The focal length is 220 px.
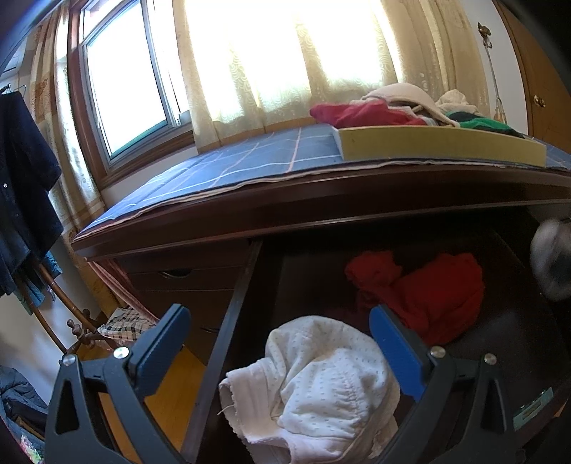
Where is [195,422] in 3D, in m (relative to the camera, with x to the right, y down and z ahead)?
(-0.051, 0.108, 0.092)

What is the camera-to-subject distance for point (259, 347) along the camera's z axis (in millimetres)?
188

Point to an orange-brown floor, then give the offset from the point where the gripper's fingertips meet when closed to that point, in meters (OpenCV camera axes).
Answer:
(178,371), offset (-0.456, 0.546, 0.663)

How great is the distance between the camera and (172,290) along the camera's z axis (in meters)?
0.364

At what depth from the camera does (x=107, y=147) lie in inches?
34.24

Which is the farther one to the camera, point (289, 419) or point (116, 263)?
point (116, 263)

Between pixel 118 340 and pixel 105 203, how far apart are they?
802 millimetres

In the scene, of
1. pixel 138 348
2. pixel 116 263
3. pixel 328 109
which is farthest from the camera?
pixel 116 263

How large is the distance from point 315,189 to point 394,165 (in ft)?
0.244

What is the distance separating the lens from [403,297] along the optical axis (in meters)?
0.184

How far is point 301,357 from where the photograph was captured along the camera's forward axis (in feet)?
0.416

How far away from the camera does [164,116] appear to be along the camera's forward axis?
0.776 m

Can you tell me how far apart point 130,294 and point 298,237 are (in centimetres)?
42.5

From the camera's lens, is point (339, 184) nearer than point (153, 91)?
Yes

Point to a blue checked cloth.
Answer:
[250,164]

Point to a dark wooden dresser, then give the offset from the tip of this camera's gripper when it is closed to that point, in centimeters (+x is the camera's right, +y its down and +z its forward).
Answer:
(321,203), offset (3.9, -7.1, 6.3)

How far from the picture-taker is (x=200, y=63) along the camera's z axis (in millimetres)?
523

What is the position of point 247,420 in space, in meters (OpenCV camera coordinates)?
(-0.020, 0.109, 0.101)

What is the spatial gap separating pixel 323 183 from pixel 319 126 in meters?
0.457

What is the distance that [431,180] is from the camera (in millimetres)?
156

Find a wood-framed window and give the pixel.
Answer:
(132,89)
